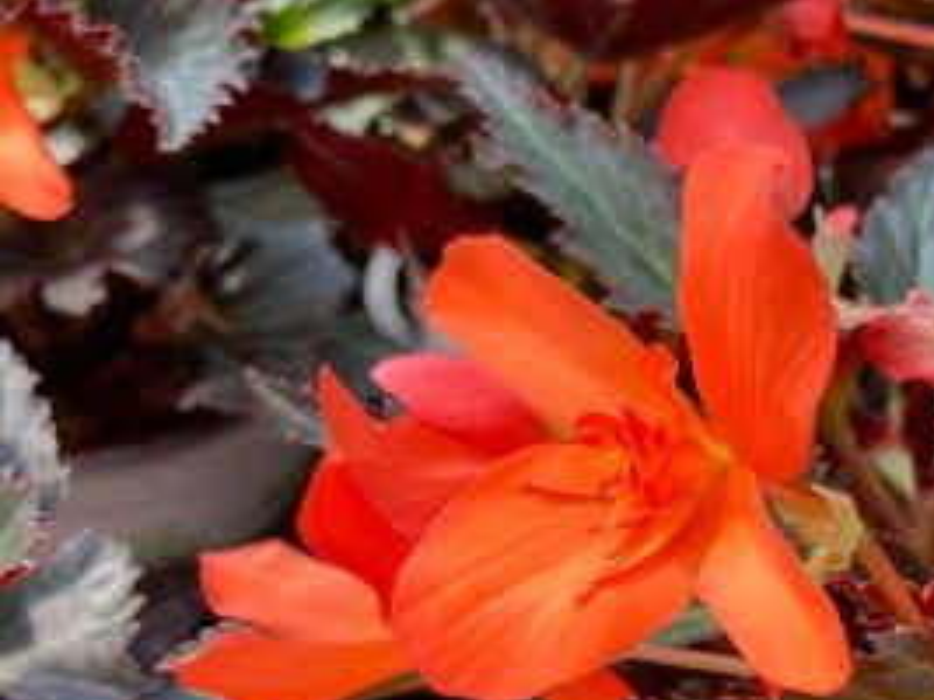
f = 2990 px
> Please tell me how long the orange flower petal at pixel (x=753, y=313) is. No need to be exact.
3 centimetres, roughly.
